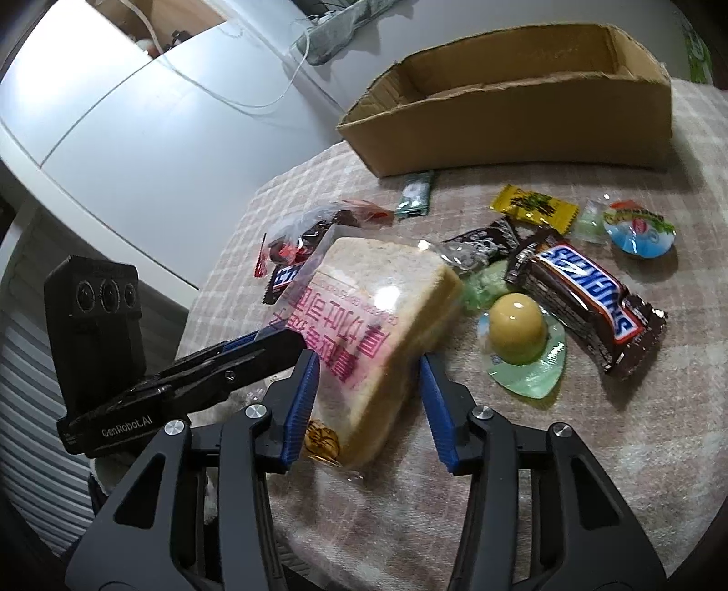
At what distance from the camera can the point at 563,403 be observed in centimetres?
8.4

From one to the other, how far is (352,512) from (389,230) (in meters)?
0.18

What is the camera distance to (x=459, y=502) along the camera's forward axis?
86mm

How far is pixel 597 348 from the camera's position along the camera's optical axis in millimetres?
84

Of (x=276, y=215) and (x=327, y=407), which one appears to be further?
(x=276, y=215)

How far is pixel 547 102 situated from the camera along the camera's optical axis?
0.10 metres

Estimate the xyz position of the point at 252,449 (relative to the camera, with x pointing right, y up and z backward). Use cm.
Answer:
(-2.9, -4.1, -5.9)

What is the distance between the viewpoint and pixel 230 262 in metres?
0.37

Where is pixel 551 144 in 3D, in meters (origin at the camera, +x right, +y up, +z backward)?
(0.108, 0.083, -0.121)

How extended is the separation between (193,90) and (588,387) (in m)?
0.70

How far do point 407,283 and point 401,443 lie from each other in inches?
2.94

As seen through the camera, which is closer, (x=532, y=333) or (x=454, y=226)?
(x=532, y=333)

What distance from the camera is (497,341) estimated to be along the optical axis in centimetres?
10.4

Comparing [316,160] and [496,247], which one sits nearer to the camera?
[496,247]

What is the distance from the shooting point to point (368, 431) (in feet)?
0.36

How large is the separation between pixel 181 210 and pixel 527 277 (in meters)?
0.51

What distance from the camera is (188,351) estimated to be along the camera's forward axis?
32.4cm

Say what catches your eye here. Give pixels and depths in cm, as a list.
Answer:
- plain brown cardboard box [523, 122]: 11.8 cm
- yellow candy wrapper [532, 207]: 13.5 cm
